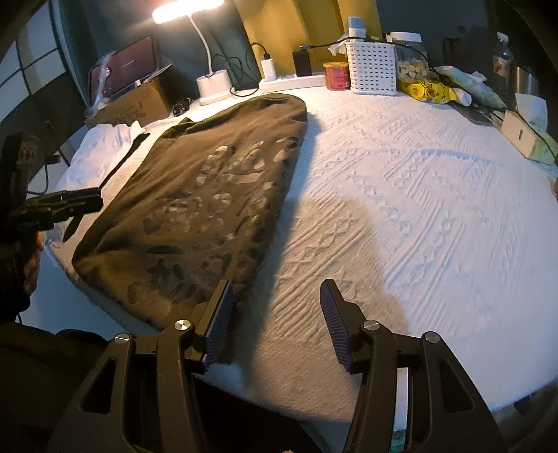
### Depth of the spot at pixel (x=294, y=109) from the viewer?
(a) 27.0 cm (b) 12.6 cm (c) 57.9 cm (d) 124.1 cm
a

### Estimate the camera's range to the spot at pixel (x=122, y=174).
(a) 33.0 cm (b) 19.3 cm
a

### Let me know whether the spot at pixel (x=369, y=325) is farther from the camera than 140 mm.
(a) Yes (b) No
b

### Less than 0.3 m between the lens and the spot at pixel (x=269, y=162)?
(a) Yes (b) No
a

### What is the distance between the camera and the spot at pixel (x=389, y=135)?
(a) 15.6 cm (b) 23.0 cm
b

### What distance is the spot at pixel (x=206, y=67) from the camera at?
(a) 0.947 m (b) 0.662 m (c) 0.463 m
c

